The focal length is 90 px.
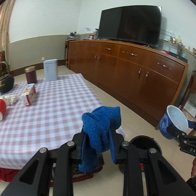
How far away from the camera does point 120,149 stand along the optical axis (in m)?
0.07

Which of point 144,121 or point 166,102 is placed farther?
point 144,121

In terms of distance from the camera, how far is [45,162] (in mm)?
48

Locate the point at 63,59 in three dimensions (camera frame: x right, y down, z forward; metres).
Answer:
(-1.042, -1.199, 2.510)

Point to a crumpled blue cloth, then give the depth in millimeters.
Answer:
(101, 119), 115 millimeters

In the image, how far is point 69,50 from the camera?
6.597ft

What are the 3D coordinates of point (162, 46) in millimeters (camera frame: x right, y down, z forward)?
(857, -697, 867)

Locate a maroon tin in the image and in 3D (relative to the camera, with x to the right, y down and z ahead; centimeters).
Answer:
[30,75], at (-39.0, -13.6, 42.2)

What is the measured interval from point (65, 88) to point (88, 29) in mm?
2245

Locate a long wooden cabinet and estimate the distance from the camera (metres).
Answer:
(130, 72), 0.973 metres

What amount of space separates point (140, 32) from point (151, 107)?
980 millimetres

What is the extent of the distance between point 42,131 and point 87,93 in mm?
250

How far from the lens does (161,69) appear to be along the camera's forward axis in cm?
68.2

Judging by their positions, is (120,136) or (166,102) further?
(166,102)

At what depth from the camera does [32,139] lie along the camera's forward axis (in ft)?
0.61

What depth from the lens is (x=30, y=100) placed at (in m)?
0.30

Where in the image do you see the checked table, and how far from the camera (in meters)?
(47,114), 0.274 meters

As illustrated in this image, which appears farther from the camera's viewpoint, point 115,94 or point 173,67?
point 115,94

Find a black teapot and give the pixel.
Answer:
(4, 81)

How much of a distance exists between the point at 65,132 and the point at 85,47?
5.313 ft

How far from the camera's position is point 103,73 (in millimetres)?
1319

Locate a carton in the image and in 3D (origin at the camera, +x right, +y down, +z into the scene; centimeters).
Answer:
[29,94], at (-26.9, -1.5, 29.0)

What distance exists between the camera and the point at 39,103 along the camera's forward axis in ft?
1.03
